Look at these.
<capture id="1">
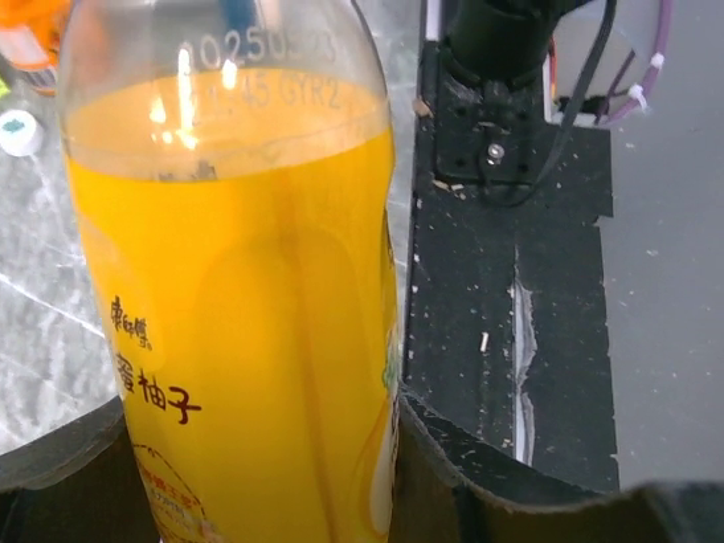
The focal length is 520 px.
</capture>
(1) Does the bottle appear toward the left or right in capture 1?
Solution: left
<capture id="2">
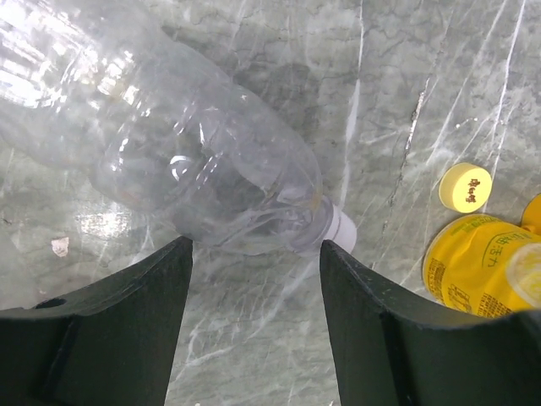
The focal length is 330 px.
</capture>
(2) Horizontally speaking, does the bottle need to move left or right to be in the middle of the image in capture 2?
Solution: right
